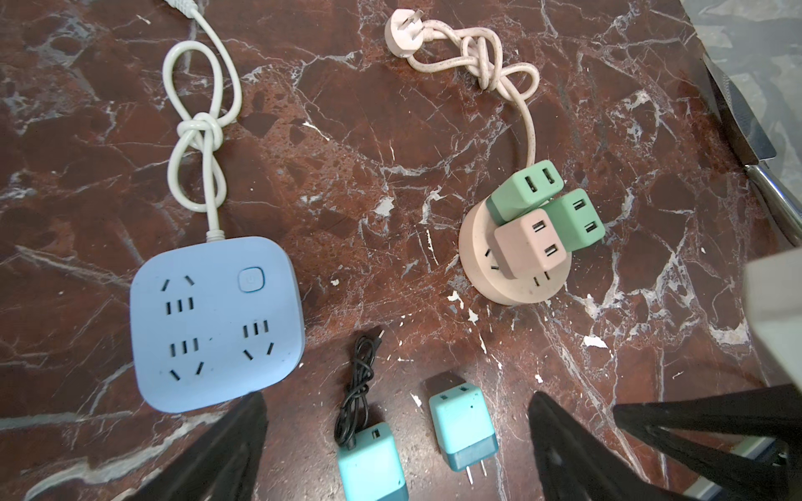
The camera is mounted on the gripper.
How far must the fingertips go to be at the round socket near <505, 291>? Tell me briefly.
17.1cm away.
How far ahead of your fingertips is the blue socket block near <463, 425>, counting only the way the gripper faces? Tell me briefly.
Roughly 7.1cm.
Figure out the distance from the fingertips to the teal plug near <536, 183>. Answer in a sentence.
The fingertips are 18.5cm from the teal plug near <536, 183>.
on the wrist cam picture how far up or down is the blue socket block near <463, 425> from where the fingers aim
Tell me briefly.
Roughly 11.7cm down.
Is the blue socket block near <463, 425> to the gripper's left or to its right? Tell me briefly.
Right, judging by the image.
